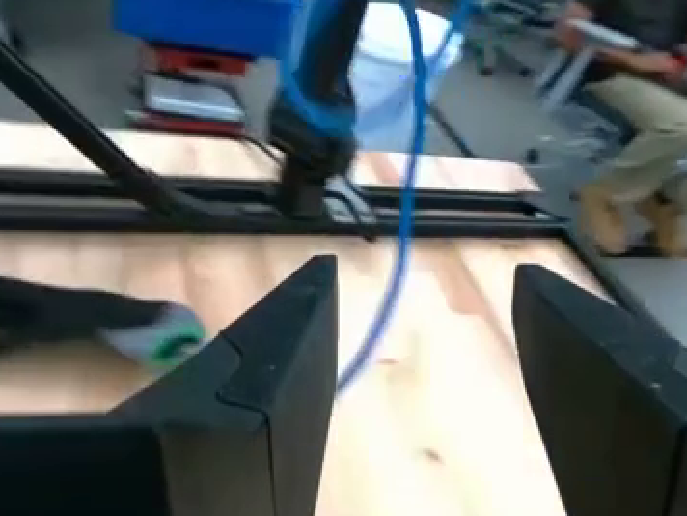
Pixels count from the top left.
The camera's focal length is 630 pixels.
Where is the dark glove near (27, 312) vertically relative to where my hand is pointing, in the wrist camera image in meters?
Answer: About 0.198 m down.
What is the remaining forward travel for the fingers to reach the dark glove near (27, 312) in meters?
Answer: It's 0.300 m.
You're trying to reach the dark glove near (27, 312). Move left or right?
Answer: Going by the photo, left.
